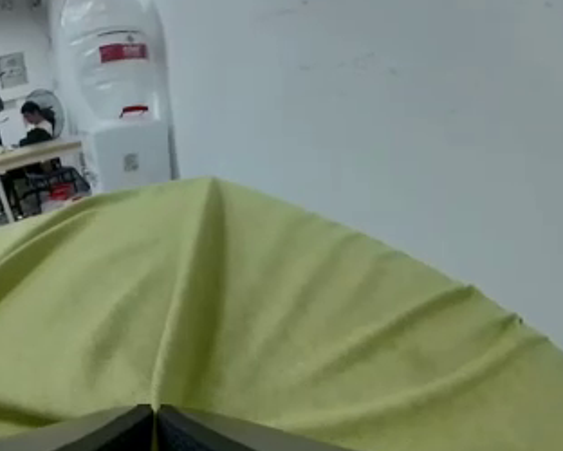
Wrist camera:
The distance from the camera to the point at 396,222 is 18.1 inches.
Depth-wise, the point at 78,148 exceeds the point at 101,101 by 23.1 inches.
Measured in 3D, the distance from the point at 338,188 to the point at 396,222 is 4.7 inches.
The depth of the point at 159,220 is 10.6 inches.
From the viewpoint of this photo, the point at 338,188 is 20.7 inches away.
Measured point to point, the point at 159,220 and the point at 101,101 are 32.5 inches apart.
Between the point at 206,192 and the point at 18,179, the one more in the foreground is the point at 206,192.
